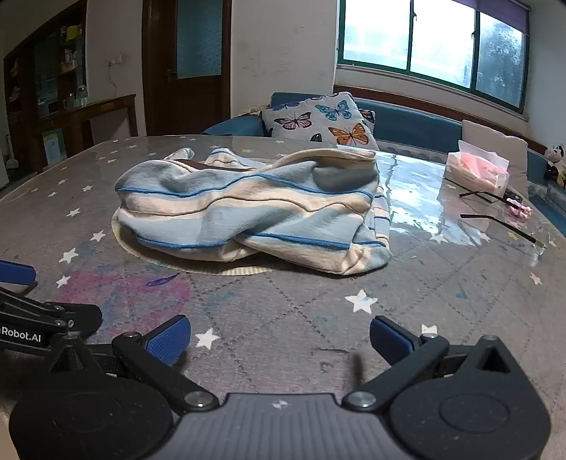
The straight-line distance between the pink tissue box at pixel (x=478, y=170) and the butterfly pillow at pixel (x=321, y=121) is 123 cm.
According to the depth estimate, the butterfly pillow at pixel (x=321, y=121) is 153 cm from the camera.
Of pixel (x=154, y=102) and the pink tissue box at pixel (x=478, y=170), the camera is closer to the pink tissue box at pixel (x=478, y=170).
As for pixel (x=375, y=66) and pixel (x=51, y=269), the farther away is pixel (x=375, y=66).
